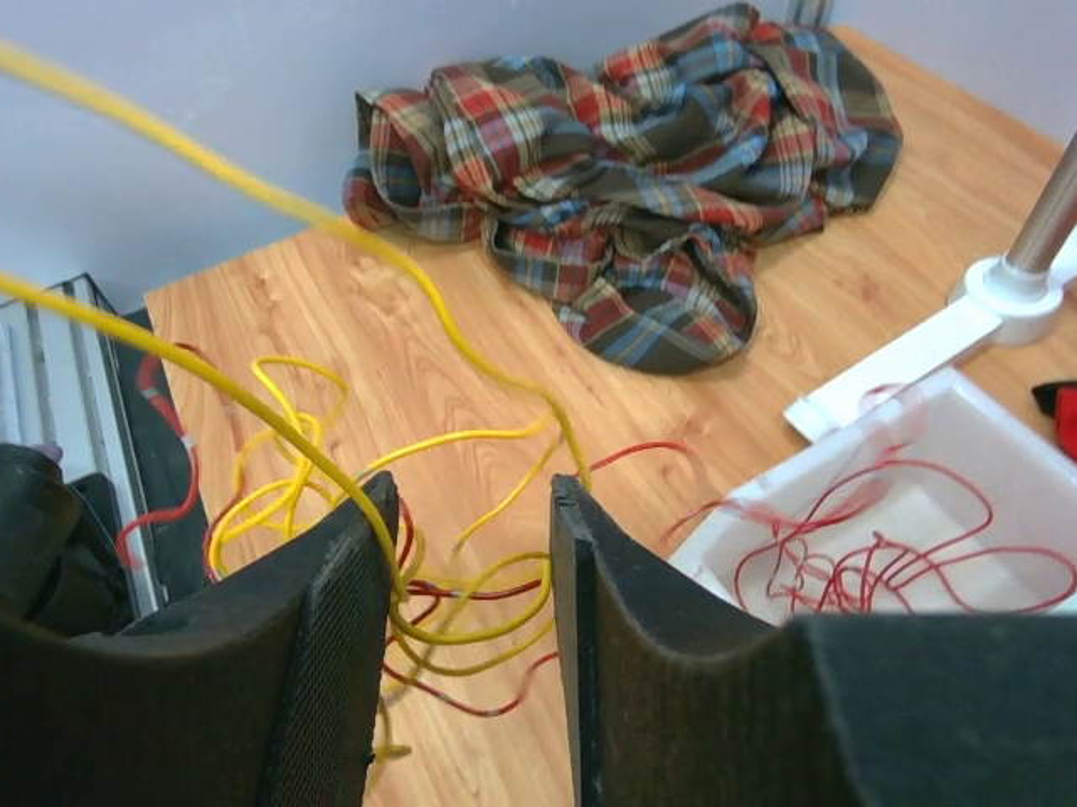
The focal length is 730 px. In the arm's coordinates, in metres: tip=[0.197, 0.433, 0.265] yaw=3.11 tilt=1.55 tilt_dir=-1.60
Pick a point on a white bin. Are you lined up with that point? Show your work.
White bin: at (1059, 511)
Spot straight below the gripper: (532, 768)
Error right in the picture ≈ 0.246 m
Error up in the picture ≈ 0.087 m
Picture right, in the arm's axes = (cos(yaw), sin(yaw)) = (cos(3.11), sin(3.11)) = (-1.000, 0.032)
Picture up, in the arm's axes = (-sin(yaw), cos(yaw)) = (-0.032, -1.000)
Move = error right × picture right + error up × picture up = 0.246 × (-1.000, 0.032) + 0.087 × (-0.032, -1.000) = (-0.249, -0.079) m
Goal = tip + move = (0.197, 0.433) + (-0.249, -0.079) = (-0.052, 0.354) m
Length of the move = √((-0.249)² + (-0.079)²) = 0.261 m
Lined up (within 0.02 m)? 0.261 ≥ 0.02, so no
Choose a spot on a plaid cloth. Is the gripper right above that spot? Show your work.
Plaid cloth: at (633, 167)
Spot straight below the gripper: (532, 768)
Error right in the picture ≈ 0.083 m
Error up in the picture ≈ 0.361 m
Picture right, in the arm's axes = (cos(yaw), sin(yaw)) = (cos(3.11), sin(3.11)) = (-1.000, 0.032)
Picture up, in the arm's axes = (-sin(yaw), cos(yaw)) = (-0.032, -1.000)
Move = error right × picture right + error up × picture up = 0.083 × (-1.000, 0.032) + 0.361 × (-0.032, -1.000) = (-0.095, -0.358) m
Goal = tip + move = (0.197, 0.433) + (-0.095, -0.358) = (0.102, 0.075) m
Length of the move = √((-0.095)² + (-0.358)²) = 0.370 m
Lined up (within 0.02 m)? 0.370 ≥ 0.02, so no
